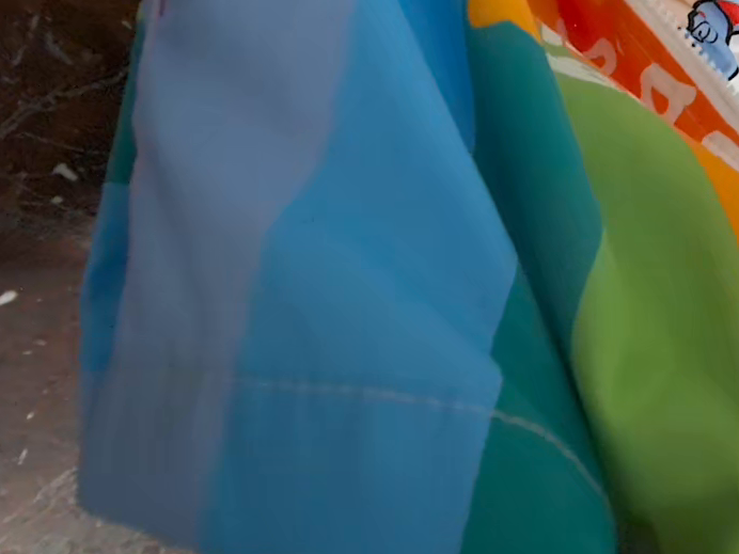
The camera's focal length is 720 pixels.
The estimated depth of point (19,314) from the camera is 0.18 m.
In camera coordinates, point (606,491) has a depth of 0.09 m.
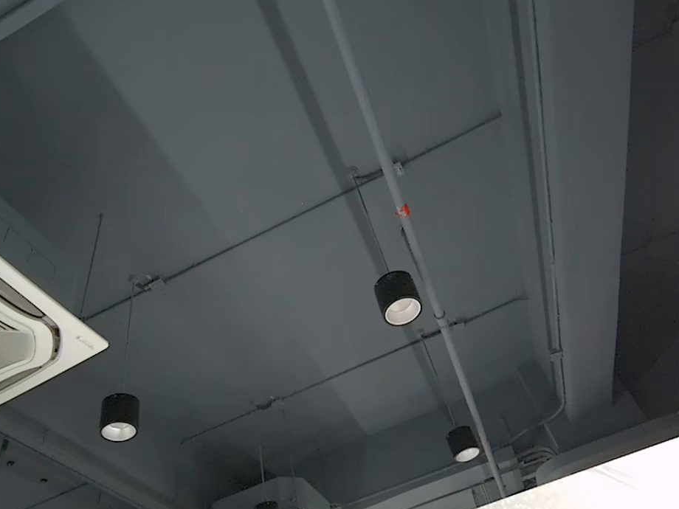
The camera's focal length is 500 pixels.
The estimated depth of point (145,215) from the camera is 2.64 m.
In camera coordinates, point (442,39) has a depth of 2.42 m.
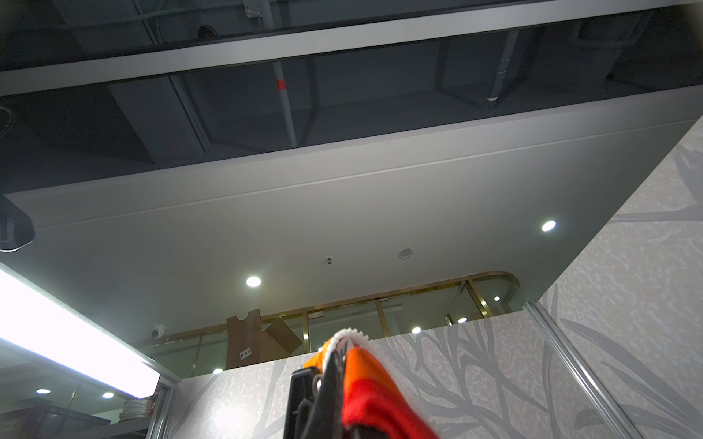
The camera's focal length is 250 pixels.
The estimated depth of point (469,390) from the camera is 0.61 m.
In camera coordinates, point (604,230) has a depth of 0.52 m.
